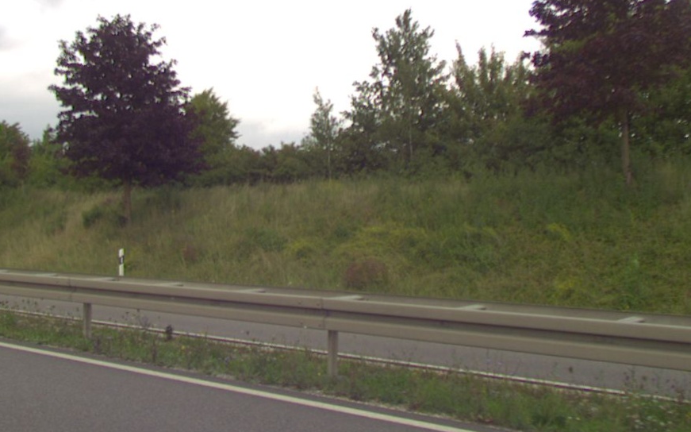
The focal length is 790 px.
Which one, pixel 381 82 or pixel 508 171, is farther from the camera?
pixel 381 82

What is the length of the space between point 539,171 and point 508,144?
5.15 feet

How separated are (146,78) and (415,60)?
1213 centimetres

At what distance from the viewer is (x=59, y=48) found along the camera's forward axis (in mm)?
32717

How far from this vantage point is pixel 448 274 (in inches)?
884

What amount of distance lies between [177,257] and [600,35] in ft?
52.4

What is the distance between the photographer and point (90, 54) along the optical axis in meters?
33.5

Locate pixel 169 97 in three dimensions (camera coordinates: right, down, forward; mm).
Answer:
(-7610, -4960, 33397)

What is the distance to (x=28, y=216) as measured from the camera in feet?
149

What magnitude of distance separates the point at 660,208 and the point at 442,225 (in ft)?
19.7

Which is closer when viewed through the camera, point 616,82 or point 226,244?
point 616,82

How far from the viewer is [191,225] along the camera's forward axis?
32028 mm

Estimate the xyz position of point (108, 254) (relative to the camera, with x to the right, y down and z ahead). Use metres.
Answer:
(-9.91, 1.56, 32.09)

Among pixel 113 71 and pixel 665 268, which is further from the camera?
pixel 113 71

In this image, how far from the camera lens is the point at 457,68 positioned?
34.0 metres

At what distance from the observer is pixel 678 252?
1979 centimetres

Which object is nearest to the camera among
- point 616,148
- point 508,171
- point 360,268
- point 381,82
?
point 360,268

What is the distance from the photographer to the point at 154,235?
1263 inches

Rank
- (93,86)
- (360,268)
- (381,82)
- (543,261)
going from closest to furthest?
(543,261) → (360,268) → (93,86) → (381,82)

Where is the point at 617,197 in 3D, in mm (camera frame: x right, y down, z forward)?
(7367, -504, 22768)

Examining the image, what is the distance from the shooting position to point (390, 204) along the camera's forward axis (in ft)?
91.1

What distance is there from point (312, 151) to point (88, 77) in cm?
1052

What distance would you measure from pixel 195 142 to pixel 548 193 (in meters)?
17.1
